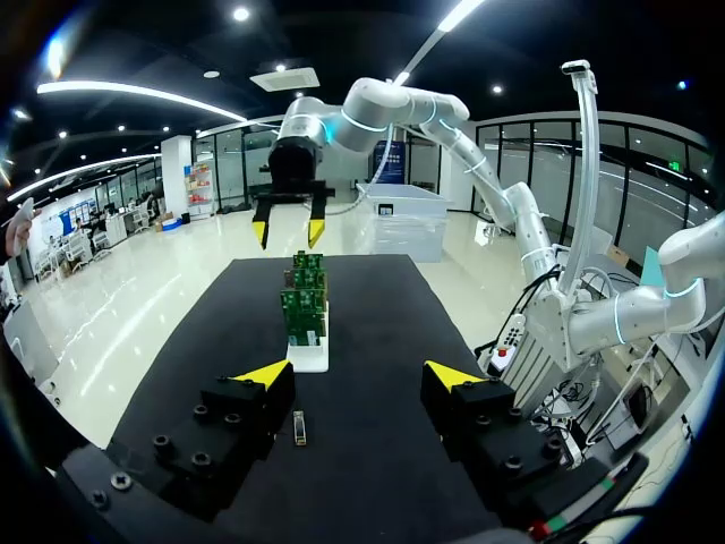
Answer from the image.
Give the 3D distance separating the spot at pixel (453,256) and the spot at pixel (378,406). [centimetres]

Around 306.6 centimetres.

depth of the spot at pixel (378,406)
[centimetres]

I'd say 33.9 centimetres.

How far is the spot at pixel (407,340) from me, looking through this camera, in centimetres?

The camera is 48.6 centimetres from the spot at pixel (407,340).

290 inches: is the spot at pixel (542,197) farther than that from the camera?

No

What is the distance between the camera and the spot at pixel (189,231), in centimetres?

Looks like 407.8 centimetres.

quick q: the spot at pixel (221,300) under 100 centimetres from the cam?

Yes

